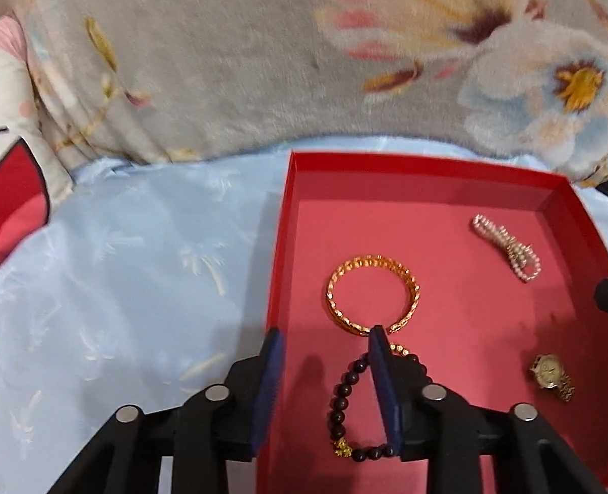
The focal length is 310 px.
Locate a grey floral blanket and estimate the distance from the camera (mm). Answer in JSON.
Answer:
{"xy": [249, 27], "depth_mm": 213}

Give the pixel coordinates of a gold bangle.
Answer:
(373, 294)

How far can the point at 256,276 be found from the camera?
8.47 inches

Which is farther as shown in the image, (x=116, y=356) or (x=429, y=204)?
(x=429, y=204)

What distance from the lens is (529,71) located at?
0.194 meters

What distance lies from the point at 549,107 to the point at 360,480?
354 mm

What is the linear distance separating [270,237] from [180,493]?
0.201 m

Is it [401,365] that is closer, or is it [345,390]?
[401,365]

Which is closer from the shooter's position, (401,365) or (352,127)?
(401,365)

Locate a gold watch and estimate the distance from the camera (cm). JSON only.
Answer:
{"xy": [552, 375], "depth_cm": 13.6}

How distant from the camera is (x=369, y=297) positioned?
7.60 inches

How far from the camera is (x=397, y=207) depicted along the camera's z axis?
9.39 inches

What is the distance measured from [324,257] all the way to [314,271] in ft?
0.042

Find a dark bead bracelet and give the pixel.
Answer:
[343,400]

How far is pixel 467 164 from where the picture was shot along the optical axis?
0.677 ft

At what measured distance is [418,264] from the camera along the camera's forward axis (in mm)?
206

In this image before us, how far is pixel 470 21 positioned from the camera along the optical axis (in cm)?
17.7

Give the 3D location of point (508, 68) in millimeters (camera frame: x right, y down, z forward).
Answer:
(182, -165, 201)

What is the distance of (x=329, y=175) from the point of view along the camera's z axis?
0.227 metres

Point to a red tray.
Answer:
(592, 249)

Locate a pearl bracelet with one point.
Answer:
(506, 246)

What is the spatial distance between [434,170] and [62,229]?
33.6 centimetres

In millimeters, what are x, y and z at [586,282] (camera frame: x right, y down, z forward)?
(223, 27, 169)
